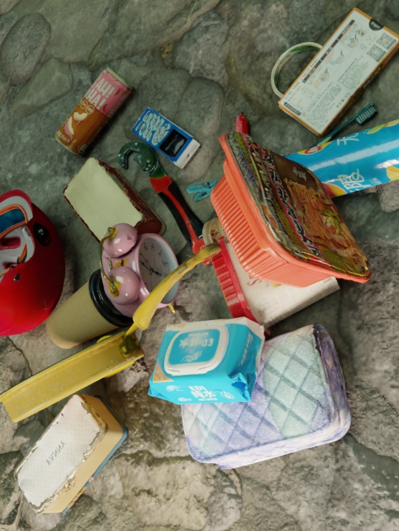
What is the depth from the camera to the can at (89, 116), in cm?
112.4
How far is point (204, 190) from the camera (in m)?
0.961
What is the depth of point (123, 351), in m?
0.967
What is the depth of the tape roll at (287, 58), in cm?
92.9
